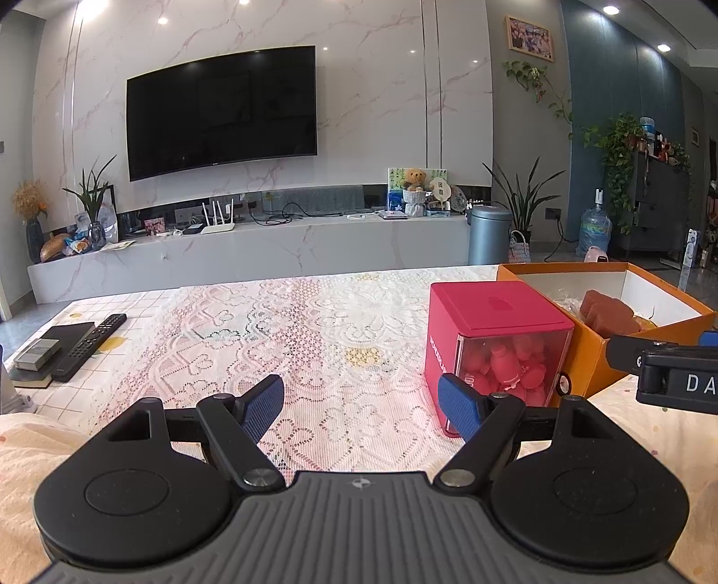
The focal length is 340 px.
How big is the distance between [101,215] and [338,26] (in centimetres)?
193.4

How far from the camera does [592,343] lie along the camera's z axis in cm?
21.6

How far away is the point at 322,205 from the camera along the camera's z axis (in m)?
1.987

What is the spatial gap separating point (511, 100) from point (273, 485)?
8.191 feet

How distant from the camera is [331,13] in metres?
1.449

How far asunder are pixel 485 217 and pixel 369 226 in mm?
640

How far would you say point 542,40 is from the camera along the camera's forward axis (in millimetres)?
1640

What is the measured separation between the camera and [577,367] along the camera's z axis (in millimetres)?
233

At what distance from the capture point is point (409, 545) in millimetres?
44

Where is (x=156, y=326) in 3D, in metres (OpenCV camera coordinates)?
(-0.356, 0.042, 0.505)

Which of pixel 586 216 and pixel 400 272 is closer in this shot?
pixel 400 272

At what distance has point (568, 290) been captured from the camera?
427mm

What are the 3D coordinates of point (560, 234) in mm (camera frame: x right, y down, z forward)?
(1562, -530, 2256)

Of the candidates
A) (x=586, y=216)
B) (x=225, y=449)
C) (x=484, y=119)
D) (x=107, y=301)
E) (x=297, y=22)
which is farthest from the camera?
(x=586, y=216)

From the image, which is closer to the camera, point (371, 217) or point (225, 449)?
point (225, 449)

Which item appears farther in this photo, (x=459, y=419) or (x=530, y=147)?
(x=530, y=147)

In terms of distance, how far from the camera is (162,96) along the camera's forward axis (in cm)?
145.0

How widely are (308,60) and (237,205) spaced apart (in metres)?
0.969

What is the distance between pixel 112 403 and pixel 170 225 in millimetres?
1910

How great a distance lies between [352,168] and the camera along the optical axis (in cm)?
190.1

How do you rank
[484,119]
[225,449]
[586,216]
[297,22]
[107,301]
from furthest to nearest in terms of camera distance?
[586,216] > [484,119] > [297,22] > [107,301] > [225,449]

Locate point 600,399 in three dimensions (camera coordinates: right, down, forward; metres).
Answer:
(0.191, 0.078, 0.208)

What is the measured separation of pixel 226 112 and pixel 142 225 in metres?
0.941
